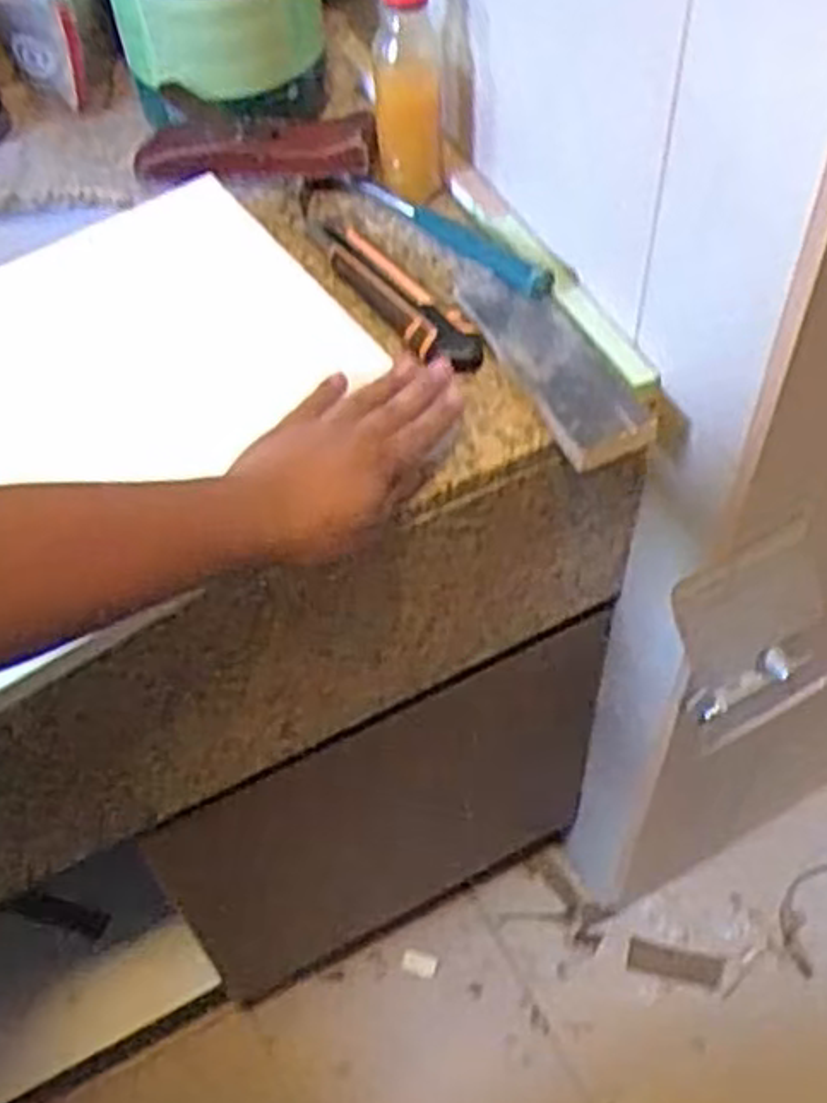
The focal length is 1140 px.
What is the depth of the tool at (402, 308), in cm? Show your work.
Edges: (318, 224), (482, 367)
Real span parallel to the image plane ≈ 16.2 cm
Span in the image = √((482 - 318)² + (367 - 224)²) = 218 px
Depth = focal length × real span / span in the image = 1140 × 16.2 / 218 = 84.7 cm
